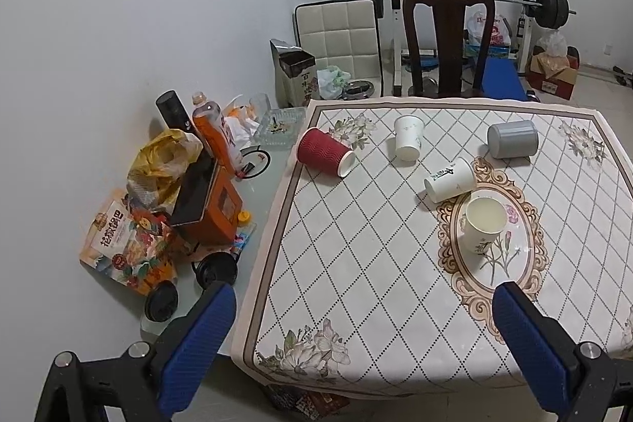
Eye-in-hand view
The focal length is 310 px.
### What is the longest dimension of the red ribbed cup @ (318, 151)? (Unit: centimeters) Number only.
12.7

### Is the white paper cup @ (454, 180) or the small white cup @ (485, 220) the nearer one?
small white cup

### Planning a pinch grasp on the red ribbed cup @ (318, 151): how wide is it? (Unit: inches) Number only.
2.9

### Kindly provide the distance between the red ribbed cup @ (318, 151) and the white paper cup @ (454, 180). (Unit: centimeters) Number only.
28.4

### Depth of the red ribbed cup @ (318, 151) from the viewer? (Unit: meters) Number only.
0.650

